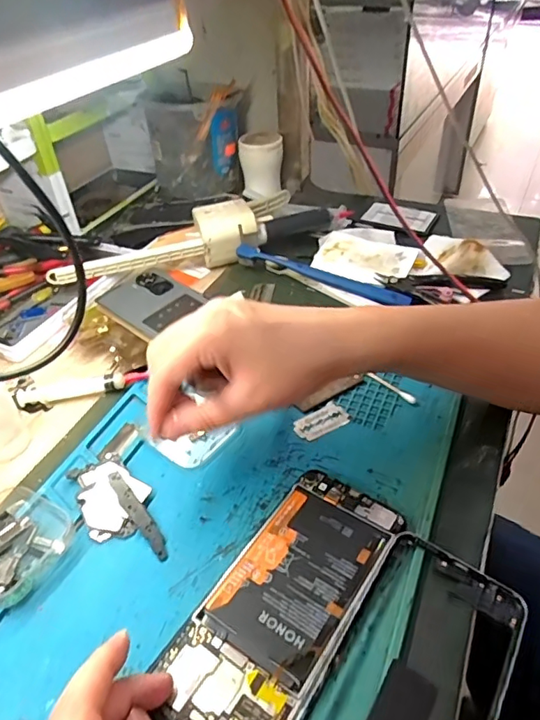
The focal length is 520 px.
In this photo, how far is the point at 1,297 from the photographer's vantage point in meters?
0.531

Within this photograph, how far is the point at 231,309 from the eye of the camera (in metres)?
0.303

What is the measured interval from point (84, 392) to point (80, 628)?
19.4 centimetres

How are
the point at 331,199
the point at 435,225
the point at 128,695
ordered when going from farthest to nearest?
the point at 331,199 > the point at 435,225 > the point at 128,695

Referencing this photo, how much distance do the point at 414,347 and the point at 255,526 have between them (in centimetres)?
14.9

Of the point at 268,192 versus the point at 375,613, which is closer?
the point at 375,613

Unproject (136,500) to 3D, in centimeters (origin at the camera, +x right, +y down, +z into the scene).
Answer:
(-8.8, 9.2, 34.3)

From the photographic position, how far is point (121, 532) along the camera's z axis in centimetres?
33.0

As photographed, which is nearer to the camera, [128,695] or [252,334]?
[128,695]

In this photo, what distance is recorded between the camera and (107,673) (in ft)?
0.743

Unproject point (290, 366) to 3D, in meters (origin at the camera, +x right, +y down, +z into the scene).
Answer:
(0.012, 0.004, 0.302)

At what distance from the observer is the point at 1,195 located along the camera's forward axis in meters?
0.616

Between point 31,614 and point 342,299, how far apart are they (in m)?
0.360

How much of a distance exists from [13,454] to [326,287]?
315mm

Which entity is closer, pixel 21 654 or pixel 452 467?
pixel 21 654

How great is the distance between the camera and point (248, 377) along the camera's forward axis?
0.301m

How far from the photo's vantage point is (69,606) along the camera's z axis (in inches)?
11.79

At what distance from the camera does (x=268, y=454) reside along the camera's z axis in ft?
1.229

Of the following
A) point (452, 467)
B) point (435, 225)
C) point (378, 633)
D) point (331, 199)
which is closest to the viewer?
point (378, 633)

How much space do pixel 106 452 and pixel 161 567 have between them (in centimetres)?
9.9

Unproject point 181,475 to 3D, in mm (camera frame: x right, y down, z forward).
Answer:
(-61, 80, 364)

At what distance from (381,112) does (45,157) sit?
2.940 feet

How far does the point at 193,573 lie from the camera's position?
31.0 centimetres
